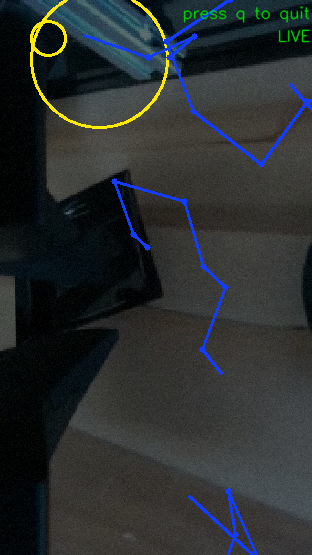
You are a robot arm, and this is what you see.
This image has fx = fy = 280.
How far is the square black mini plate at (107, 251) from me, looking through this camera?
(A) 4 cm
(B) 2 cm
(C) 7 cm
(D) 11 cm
(D) 11 cm
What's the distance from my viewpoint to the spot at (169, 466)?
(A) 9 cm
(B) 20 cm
(A) 9 cm
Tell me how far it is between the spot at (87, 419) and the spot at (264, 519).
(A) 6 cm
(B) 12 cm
(A) 6 cm
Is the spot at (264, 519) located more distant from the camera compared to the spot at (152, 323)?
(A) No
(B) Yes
(A) No
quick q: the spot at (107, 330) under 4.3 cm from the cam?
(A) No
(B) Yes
(A) No
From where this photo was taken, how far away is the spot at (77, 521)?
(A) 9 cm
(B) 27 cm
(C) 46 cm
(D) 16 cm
(A) 9 cm
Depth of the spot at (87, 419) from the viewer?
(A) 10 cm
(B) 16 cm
(A) 10 cm
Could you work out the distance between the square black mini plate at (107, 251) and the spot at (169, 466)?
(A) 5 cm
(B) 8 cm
(B) 8 cm
